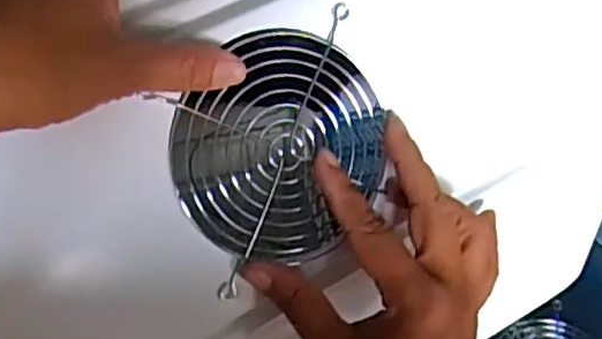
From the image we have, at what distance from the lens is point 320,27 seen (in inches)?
13.98

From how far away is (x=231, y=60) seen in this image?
1.062ft

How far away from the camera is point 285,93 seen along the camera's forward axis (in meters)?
0.35

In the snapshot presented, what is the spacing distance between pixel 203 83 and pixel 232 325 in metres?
0.13

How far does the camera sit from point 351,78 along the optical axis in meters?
0.35

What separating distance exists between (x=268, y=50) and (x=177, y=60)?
0.05 meters

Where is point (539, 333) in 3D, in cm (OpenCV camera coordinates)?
(19.8, 13.7, 60.0)

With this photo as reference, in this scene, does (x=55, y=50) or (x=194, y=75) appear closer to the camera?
(x=55, y=50)

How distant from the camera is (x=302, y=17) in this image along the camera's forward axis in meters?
0.35

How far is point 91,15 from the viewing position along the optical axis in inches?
11.08

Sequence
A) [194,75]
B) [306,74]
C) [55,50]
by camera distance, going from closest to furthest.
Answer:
[55,50], [194,75], [306,74]

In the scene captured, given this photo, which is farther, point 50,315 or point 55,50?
point 50,315

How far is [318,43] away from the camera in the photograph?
35.0cm

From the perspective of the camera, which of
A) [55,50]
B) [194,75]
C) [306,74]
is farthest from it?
[306,74]

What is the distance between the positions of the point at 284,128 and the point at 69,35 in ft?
0.38

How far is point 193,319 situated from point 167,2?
0.15 m

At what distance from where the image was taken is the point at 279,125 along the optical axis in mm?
349

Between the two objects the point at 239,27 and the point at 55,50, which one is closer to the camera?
the point at 55,50

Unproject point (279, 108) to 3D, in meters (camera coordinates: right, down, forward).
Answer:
(-0.010, -0.029, 0.349)

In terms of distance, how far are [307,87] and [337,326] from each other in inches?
4.58

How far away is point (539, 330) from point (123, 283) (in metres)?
0.39

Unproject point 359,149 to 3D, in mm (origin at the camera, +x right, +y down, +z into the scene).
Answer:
(30, -10, 364)

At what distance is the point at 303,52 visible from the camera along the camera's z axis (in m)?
0.35
